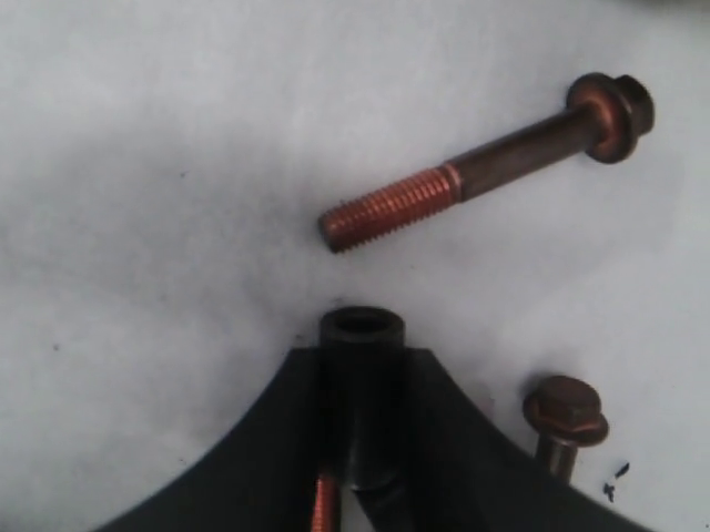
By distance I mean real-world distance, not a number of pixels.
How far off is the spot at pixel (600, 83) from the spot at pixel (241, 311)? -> approx. 8.8 cm
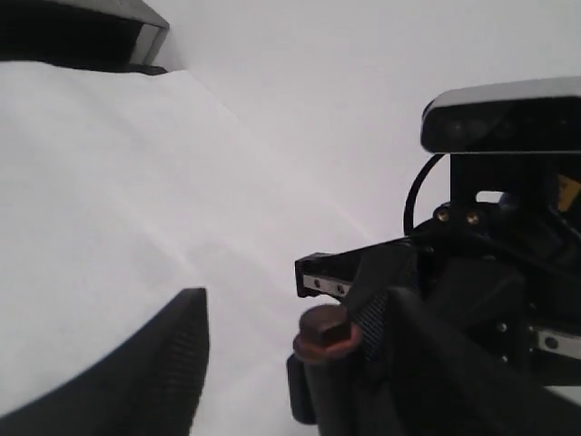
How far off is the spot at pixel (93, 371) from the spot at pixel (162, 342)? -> approx. 1.3 cm
